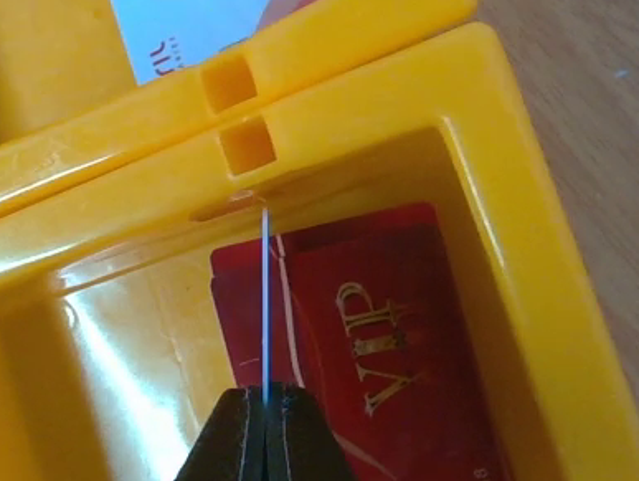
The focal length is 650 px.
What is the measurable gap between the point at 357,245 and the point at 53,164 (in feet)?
0.226

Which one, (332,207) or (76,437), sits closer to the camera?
(332,207)

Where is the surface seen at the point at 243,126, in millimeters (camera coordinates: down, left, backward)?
(-16, 10, -88)

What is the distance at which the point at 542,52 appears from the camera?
152mm

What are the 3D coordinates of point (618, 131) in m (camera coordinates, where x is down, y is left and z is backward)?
(-0.025, -0.067, -0.150)

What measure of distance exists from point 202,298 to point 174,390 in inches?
1.09

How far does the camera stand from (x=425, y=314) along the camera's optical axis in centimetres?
14.1

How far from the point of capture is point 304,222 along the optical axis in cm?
15.0

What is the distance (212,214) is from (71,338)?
0.106m

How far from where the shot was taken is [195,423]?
178mm

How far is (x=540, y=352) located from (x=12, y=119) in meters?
0.161

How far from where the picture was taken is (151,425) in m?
0.181

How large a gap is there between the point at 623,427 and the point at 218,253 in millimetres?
95

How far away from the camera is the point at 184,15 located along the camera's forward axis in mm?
151

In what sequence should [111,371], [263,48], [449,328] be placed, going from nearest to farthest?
[263,48]
[449,328]
[111,371]

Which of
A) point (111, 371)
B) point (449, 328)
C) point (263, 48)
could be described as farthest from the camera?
point (111, 371)

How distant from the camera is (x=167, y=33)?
0.153m

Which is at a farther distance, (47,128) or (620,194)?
(620,194)

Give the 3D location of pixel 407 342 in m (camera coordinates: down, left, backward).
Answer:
(0.022, -0.018, -0.142)

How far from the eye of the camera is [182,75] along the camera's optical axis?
0.296ft

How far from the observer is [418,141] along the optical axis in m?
0.088

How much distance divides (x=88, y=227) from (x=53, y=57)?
0.347ft

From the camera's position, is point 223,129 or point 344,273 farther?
point 344,273
